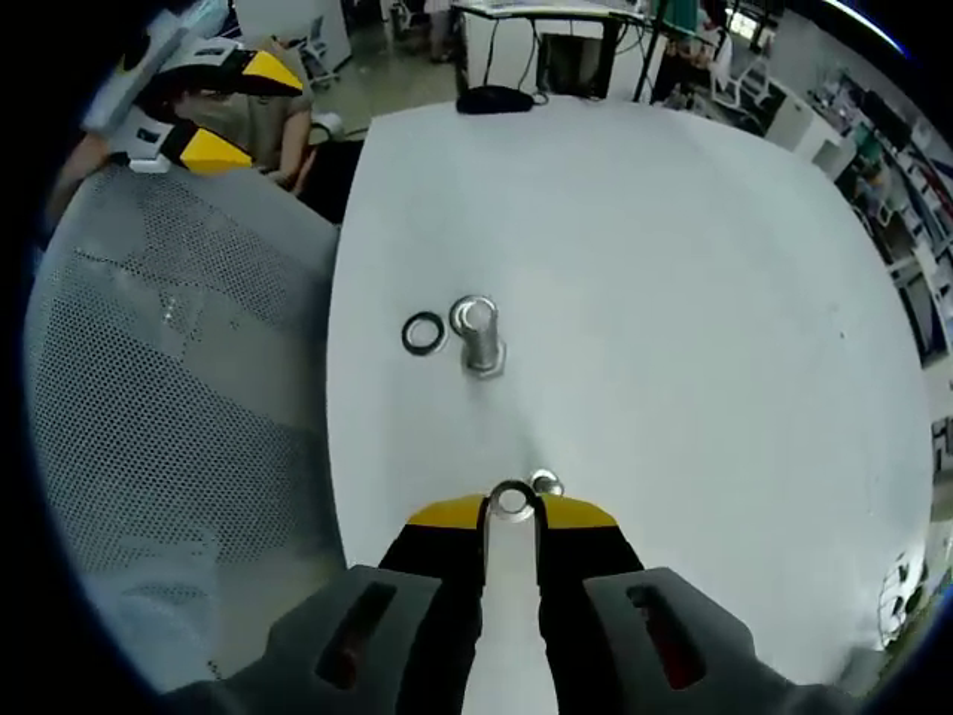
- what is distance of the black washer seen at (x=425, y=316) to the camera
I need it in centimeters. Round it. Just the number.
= 24
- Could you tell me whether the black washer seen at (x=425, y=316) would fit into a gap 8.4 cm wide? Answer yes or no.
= yes
